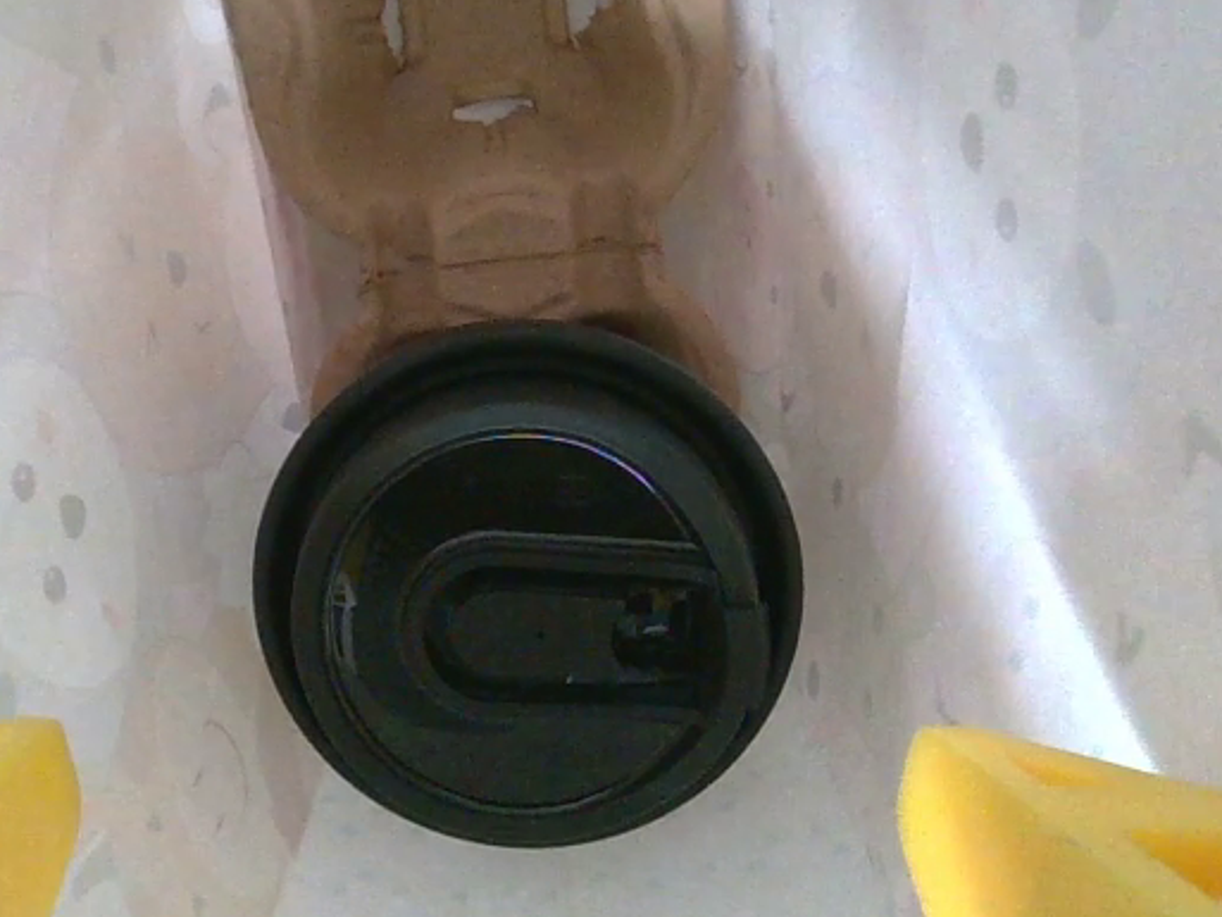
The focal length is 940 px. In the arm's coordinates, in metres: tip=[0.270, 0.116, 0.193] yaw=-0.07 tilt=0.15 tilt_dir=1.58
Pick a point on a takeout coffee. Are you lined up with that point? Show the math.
Takeout coffee: at (530, 579)
Where the gripper would land: (494, 570)
Gap right in the image ~ 0.005 m
Gap up in the image ~ -0.001 m
Image right, in the arm's axes = (cos(yaw), sin(yaw)) = (cos(-0.07), sin(-0.07)) = (0.998, -0.070)
Image up, in the arm's axes = (-sin(yaw), cos(yaw)) = (0.070, 0.998)
Move = gap right * image right + gap up * image up = 0.005 * (0.998, -0.070) + (-0.001) * (0.070, 0.998) = (0.005, -0.001) m
Target = tip + move = (0.270, 0.116) + (0.005, -0.001) = (0.275, 0.115) m
Distance to move = sqrt(0.005**2 + (-0.001)**2) = 0.005 m
Lined up (within 0.02 m)? 0.005 < 0.02, so yes
